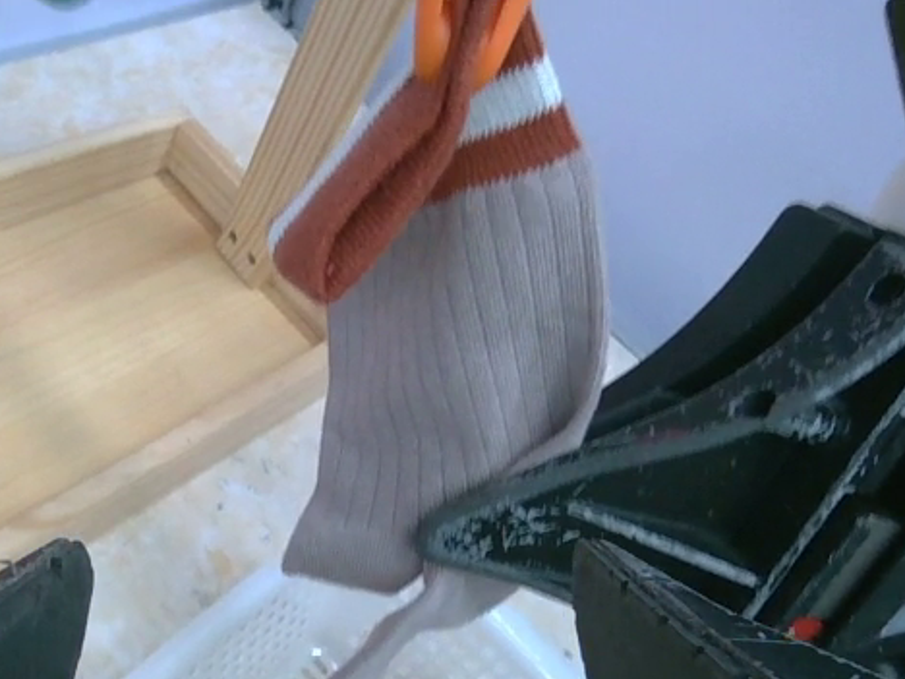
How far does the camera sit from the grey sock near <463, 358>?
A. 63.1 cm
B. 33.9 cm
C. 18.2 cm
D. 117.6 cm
C
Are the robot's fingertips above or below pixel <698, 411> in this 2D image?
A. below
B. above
A
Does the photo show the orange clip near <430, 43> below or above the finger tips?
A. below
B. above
B
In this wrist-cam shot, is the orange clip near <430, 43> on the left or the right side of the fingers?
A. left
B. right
B
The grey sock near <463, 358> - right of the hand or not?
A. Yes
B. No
A
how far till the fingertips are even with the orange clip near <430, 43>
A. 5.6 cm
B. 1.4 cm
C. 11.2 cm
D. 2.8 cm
A
